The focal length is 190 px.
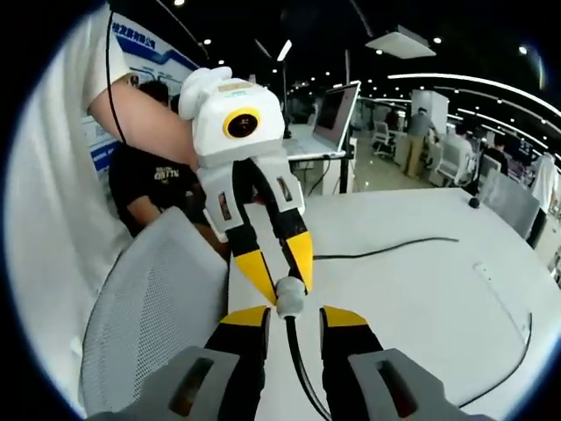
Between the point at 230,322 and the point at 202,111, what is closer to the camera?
the point at 230,322

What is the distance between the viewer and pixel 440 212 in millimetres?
505

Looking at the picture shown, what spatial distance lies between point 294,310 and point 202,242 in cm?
26.8

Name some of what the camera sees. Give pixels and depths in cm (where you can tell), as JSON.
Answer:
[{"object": "black cable", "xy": [296, 356]}, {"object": "gland", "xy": [290, 298], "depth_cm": 12.2}]

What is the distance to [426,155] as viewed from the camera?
262.8 cm

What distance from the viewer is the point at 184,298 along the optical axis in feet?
0.760

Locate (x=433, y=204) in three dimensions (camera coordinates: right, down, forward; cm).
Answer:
(56.5, -4.9, 55.2)

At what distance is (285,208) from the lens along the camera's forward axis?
0.156 metres

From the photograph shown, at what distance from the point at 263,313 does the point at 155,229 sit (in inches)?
9.10

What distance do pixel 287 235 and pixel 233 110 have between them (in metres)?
0.104

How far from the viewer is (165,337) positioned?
0.536ft

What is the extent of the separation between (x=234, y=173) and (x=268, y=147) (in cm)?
3.9

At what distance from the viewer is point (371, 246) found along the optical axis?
392mm

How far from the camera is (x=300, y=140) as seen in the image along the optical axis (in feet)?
2.432

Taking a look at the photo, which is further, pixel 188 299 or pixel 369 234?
pixel 369 234

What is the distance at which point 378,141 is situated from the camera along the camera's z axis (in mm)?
3751

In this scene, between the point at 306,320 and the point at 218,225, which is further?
the point at 306,320

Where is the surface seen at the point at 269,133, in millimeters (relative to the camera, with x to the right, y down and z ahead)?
(-14, -69, 141)
